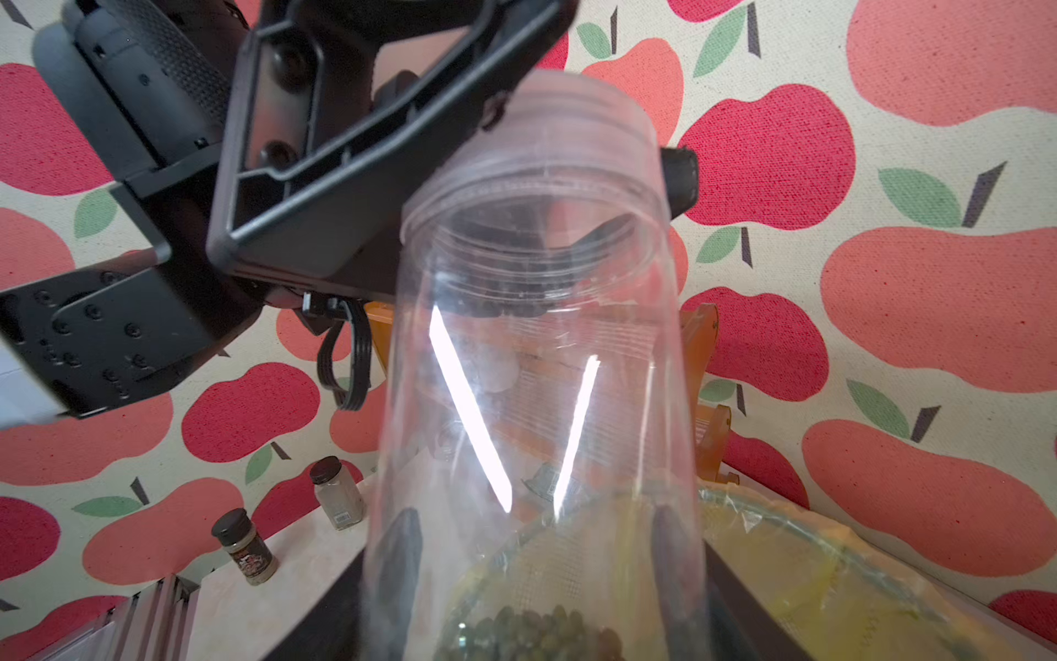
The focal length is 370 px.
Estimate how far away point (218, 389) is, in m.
0.59
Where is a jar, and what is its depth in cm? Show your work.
Pixel: (339, 497)
Endpoints: (321, 460), (353, 524)
Span in pixels = sqrt((353 - 321)^2 + (524 - 460)^2) = 72 px
Actual span: about 11.2 cm
Depth = focal length * actual span / span in pixels = 370 * 11.2 / 72 = 57.6 cm
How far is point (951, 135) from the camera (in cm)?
29.2
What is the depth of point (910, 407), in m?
0.37
